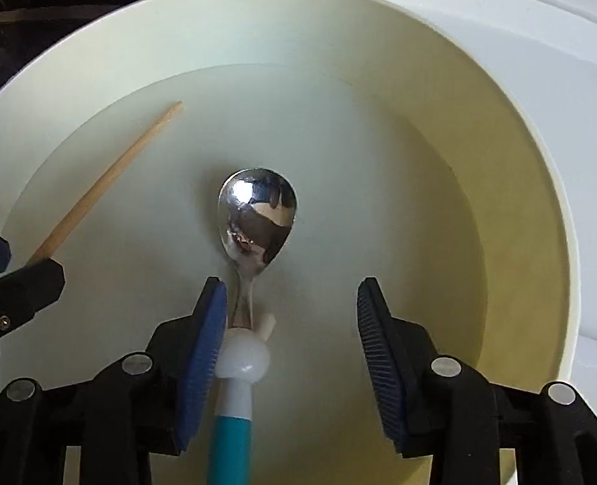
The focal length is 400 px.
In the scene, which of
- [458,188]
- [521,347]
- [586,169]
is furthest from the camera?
[586,169]

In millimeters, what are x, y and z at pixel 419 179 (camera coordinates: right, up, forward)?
(58, 30, 182)

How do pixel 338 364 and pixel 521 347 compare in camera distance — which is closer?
pixel 521 347

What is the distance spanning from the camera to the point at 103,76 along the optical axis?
210 millimetres

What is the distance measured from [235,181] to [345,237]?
54 mm

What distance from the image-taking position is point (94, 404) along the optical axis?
6.6 centimetres

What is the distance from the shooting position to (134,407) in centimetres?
6.9

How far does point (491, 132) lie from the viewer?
14.3 cm

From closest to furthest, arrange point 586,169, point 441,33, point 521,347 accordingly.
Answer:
point 521,347 < point 441,33 < point 586,169

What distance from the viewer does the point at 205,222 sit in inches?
7.17

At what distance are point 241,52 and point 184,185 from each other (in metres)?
0.09

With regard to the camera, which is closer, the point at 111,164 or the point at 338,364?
the point at 338,364

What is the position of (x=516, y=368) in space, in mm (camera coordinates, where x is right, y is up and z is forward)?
(70, -43, 110)

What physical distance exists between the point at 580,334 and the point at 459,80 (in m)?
0.14

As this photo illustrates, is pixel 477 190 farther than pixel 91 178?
No

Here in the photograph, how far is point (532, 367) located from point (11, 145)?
274 millimetres

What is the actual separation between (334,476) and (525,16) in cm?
34.2

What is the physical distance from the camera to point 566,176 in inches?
7.85

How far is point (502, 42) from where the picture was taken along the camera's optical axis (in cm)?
25.8

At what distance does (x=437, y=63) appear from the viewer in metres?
0.16

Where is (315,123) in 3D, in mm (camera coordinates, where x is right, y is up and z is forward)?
(9, 62, 202)

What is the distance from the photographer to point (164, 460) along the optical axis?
0.14 meters

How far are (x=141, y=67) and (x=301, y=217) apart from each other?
14.6cm
